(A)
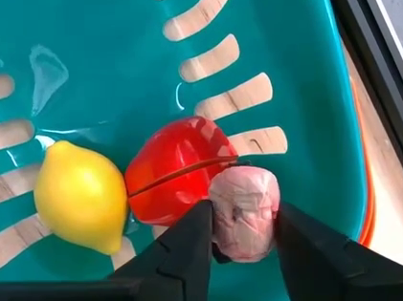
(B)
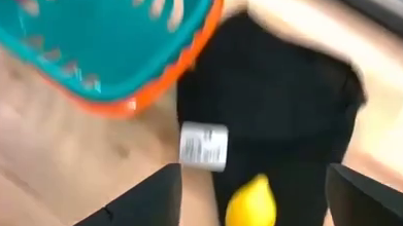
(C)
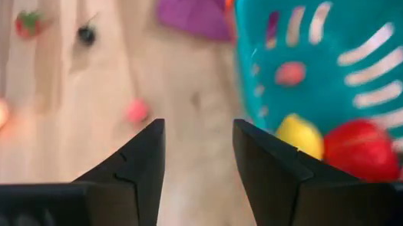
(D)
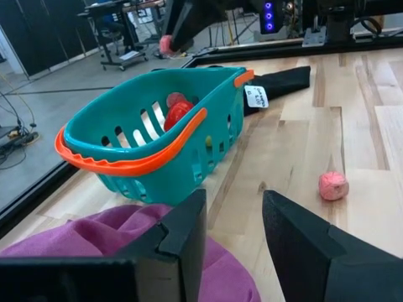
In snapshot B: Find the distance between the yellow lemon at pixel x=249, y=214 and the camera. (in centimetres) 30.5
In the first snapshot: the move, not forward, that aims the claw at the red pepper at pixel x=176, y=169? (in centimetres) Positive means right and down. -3.1, 0.0
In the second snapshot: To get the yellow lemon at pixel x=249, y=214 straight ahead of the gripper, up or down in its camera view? down
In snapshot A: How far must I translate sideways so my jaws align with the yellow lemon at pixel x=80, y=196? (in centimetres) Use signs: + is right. -7.7
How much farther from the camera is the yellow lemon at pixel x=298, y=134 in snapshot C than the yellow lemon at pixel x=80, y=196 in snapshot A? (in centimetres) 8.5
